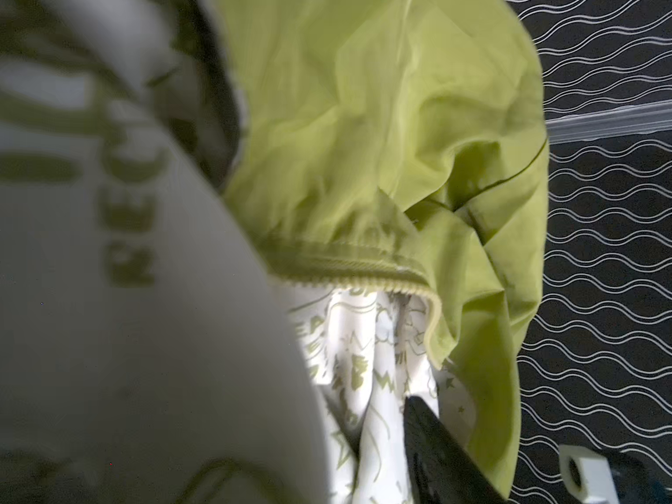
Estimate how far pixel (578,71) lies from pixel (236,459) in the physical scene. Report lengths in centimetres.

67cm

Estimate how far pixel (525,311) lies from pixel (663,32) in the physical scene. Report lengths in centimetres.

45cm

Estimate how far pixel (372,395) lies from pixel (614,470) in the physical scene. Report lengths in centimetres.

21cm

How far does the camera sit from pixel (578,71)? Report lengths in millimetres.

I'd say 482mm.

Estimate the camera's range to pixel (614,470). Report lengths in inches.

It's roughly 9in from the lens.

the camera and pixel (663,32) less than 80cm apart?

yes

